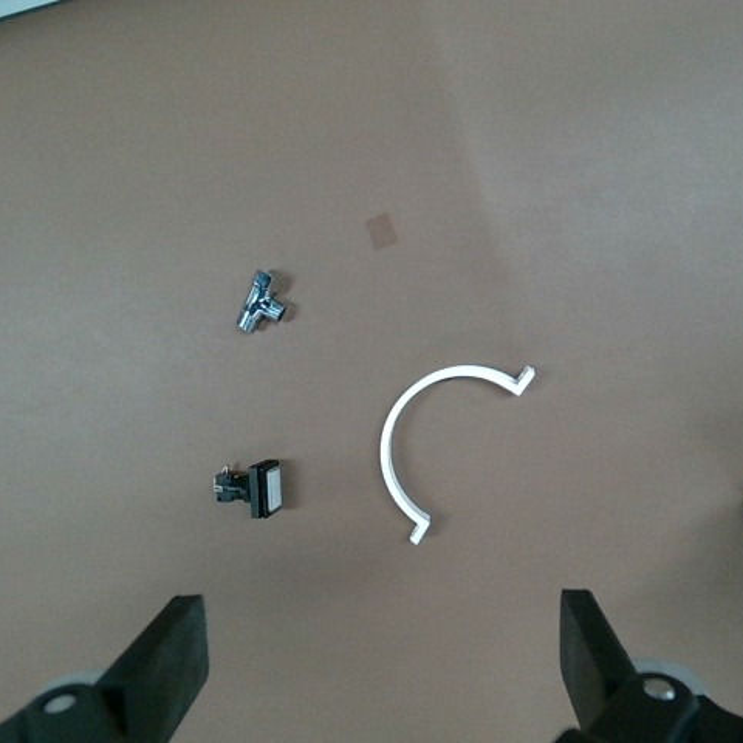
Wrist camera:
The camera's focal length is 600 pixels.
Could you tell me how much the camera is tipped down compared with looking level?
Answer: 81 deg
